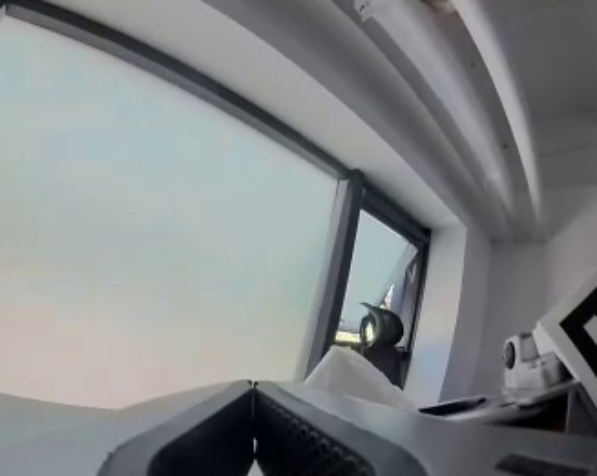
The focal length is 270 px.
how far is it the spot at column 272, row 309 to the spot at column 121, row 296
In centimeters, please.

~58.6 cm

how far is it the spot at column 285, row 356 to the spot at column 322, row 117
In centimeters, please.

~98.4 cm

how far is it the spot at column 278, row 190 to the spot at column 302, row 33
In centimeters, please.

~58.9 cm

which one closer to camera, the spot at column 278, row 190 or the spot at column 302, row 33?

the spot at column 302, row 33

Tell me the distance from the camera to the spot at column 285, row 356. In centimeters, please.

~113.6 cm

